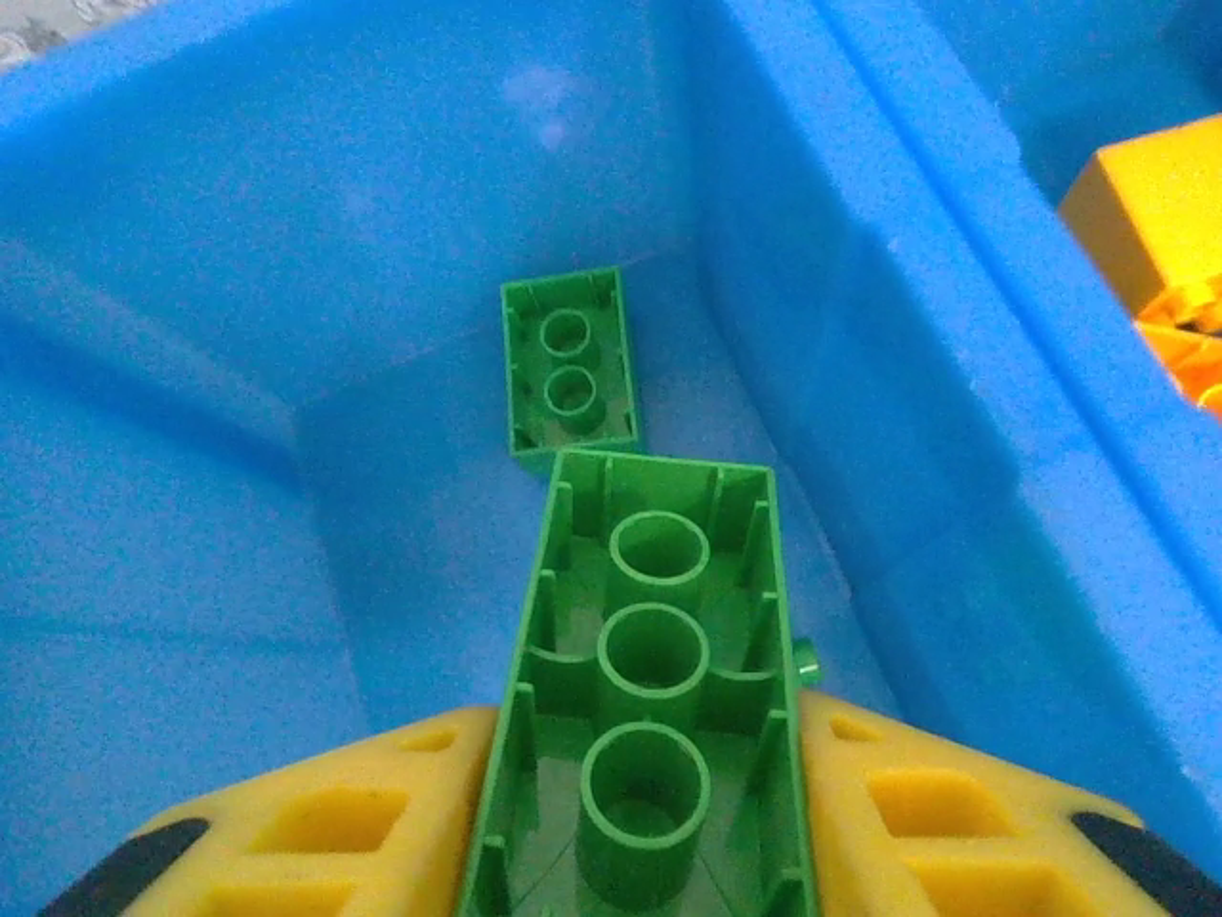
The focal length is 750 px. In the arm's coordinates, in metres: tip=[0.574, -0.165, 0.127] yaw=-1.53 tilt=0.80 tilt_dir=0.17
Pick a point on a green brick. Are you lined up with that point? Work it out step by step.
Green brick: at (642, 788)
Going straight down, the gripper lands at: (630, 741)
Gap right in the image ≈ 0.002 m
Gap up in the image ≈ -0.005 m
Image right, in the arm's axes = (cos(yaw), sin(yaw)) = (cos(-1.53), sin(-1.53)) = (0.041, -0.999)
Image up, in the arm's axes = (-sin(yaw), cos(yaw)) = (0.999, 0.041)
Move = gap right × image right + gap up × image up = 0.002 × (0.041, -0.999) + (-0.005) × (0.999, 0.041) = (-0.005, -0.002) m
New position = tip + move = (0.574, -0.165) + (-0.005, -0.002) = (0.569, -0.167) m
Distance to move = √((-0.005)² + (-0.002)²) = 0.005 m
Lined up (within 0.02 m)? 0.005 < 0.02, so yes
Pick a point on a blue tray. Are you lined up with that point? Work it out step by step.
Blue tray: at (270, 205)
Going straight down, the gripper lands at: (630, 741)
Gap right in the image ≈ -0.075 m
Gap up in the image ≈ 0.101 m
Image right, in the arm's axes = (cos(yaw), sin(yaw)) = (cos(-1.53), sin(-1.53)) = (0.041, -0.999)
Image up, in the arm's axes = (-sin(yaw), cos(yaw)) = (0.999, 0.041)
Move = gap right × image right + gap up × image up = -0.075 × (0.041, -0.999) + 0.101 × (0.999, 0.041) = (0.098, 0.079) m
New position = tip + move = (0.574, -0.165) + (0.098, 0.079) = (0.672, -0.086) m
Distance to move = √(0.098² + 0.079²) = 0.126 m
Lined up (within 0.02 m)? 0.126 ≥ 0.02, so no
